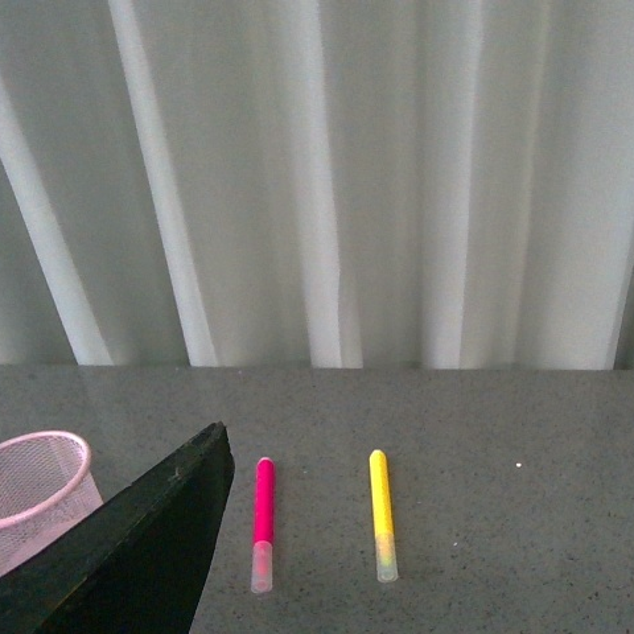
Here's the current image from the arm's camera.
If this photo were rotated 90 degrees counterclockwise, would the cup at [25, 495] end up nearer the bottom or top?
bottom
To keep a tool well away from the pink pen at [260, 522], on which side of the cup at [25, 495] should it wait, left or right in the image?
left
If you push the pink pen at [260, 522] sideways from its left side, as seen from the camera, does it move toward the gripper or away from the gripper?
toward the gripper
